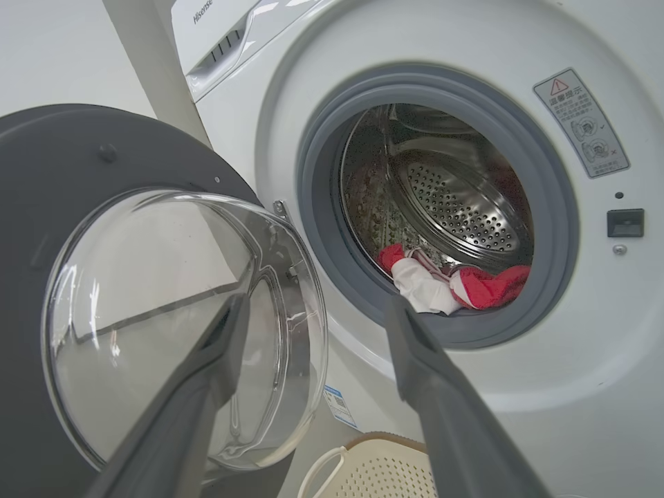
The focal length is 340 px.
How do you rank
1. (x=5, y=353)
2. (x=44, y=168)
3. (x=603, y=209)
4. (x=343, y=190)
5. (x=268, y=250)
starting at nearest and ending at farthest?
(x=5, y=353)
(x=44, y=168)
(x=603, y=209)
(x=268, y=250)
(x=343, y=190)

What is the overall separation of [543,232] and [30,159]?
1.249 feet

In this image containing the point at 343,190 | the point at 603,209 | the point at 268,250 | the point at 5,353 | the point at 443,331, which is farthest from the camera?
the point at 343,190

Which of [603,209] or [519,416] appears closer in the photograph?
[603,209]

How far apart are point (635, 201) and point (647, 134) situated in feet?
0.154

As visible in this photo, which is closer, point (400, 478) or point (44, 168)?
point (44, 168)

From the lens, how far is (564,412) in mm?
340

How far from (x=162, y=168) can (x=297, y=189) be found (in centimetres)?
20.1

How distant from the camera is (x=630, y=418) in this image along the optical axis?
296mm

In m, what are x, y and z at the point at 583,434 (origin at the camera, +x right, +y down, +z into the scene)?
(0.243, 0.180, 0.335)

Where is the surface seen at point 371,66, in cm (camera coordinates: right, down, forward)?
(3.6, -16.9, 31.4)

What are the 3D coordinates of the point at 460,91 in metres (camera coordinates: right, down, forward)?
(0.102, -0.125, 0.274)

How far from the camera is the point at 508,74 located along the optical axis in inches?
9.97

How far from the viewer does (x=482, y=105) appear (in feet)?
0.888

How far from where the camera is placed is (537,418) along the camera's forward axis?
0.364 m

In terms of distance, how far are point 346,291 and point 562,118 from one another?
0.312 m

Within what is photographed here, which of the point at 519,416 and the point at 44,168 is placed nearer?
the point at 44,168

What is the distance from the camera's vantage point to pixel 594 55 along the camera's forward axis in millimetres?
214

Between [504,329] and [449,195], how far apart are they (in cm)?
34.4

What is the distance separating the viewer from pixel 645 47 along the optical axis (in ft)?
0.633

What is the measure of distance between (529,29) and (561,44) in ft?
0.077

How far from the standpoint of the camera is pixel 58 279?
19.9 centimetres

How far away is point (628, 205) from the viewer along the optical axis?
0.246 meters
